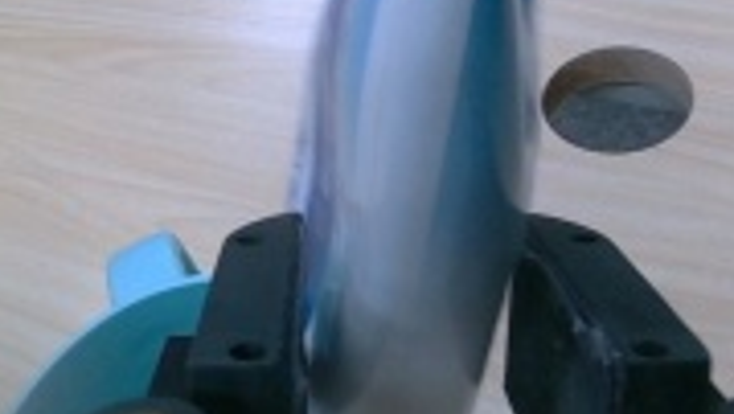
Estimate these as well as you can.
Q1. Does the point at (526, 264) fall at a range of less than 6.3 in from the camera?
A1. yep

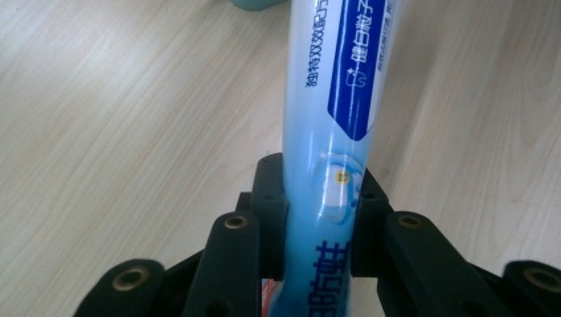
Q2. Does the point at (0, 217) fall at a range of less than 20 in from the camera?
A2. yep

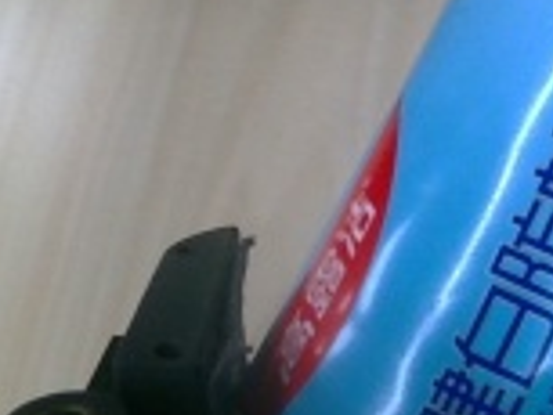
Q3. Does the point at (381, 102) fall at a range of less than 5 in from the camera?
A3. nope

